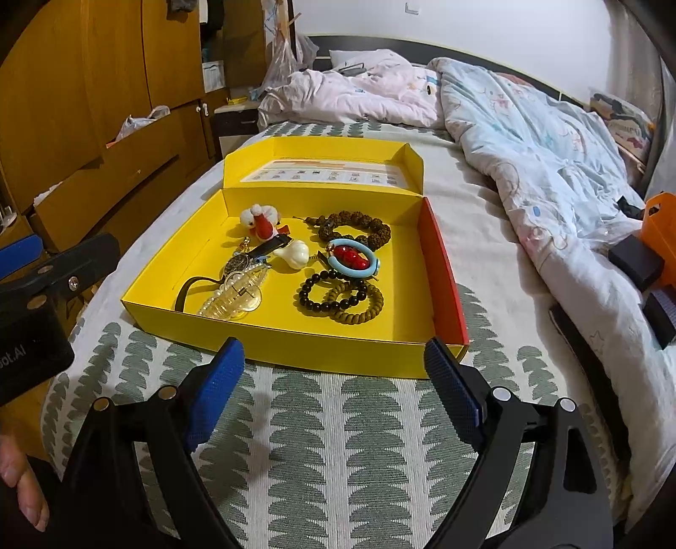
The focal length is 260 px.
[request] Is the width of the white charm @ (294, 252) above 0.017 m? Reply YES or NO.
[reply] YES
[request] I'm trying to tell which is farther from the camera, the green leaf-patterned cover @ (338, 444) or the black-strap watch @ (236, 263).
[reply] the black-strap watch
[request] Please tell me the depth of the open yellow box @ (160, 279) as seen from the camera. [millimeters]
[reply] about 270 mm
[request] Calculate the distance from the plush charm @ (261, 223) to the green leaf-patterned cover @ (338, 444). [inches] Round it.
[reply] about 11 in
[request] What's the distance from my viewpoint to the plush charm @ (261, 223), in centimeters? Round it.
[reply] about 33 cm
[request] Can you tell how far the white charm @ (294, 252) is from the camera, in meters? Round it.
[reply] about 0.29 m
